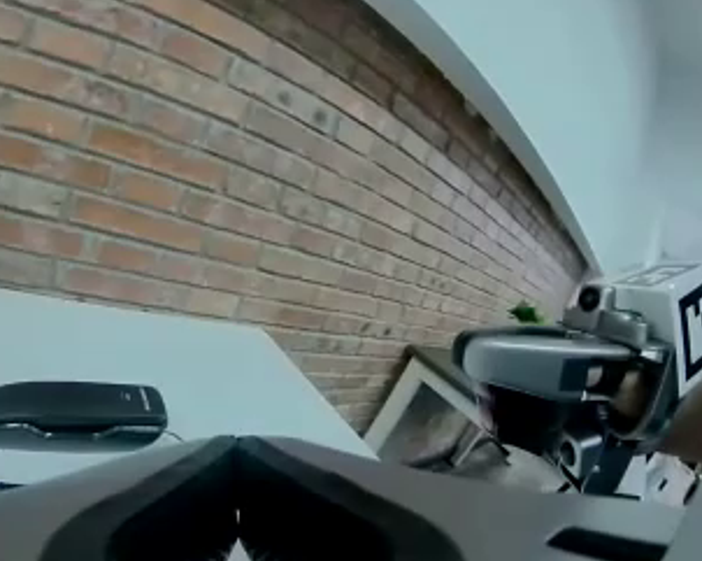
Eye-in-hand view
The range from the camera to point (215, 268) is 61 centimetres.
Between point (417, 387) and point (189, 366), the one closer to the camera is point (189, 366).
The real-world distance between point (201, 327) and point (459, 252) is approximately 84 centimetres.
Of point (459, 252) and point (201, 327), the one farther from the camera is point (459, 252).
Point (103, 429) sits 25 centimetres from the camera.
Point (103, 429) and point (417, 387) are 103 centimetres apart.
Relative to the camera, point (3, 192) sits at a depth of 32 centimetres.
